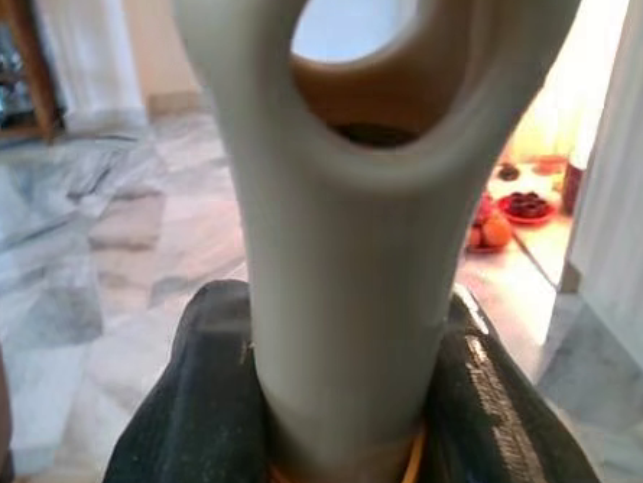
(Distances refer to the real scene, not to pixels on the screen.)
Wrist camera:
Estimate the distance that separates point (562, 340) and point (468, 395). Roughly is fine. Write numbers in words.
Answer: one hundred twenty-one centimetres
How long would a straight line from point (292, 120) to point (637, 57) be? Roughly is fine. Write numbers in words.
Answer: one hundred nine centimetres
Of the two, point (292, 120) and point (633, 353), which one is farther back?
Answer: point (633, 353)
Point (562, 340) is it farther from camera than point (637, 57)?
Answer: yes
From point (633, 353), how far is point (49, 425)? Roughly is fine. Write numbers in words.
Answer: one hundred six centimetres
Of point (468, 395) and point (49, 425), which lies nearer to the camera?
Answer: point (468, 395)
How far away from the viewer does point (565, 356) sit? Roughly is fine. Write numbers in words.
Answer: one hundred fourteen centimetres
